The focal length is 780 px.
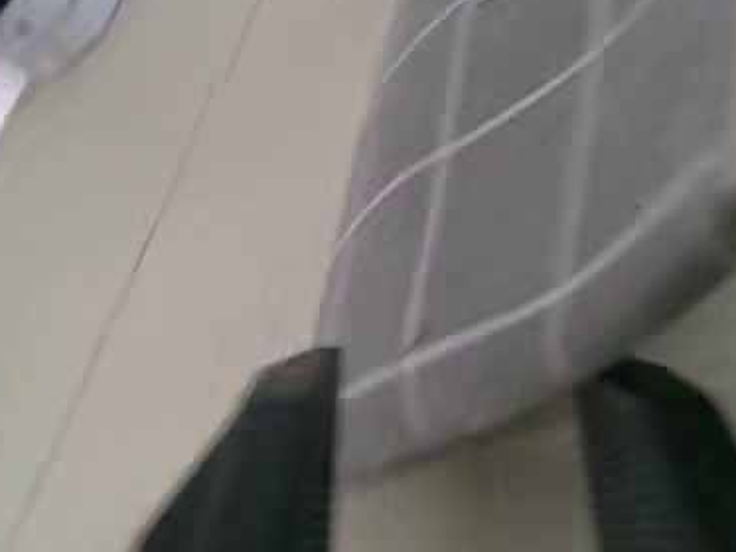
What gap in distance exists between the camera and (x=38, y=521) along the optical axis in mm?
248

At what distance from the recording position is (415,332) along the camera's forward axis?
0.397ft

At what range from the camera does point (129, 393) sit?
24.8 centimetres

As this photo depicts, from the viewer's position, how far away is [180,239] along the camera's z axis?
280mm

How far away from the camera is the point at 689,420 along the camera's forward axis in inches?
3.43

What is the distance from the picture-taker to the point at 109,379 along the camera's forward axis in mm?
263

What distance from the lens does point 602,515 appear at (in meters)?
0.09
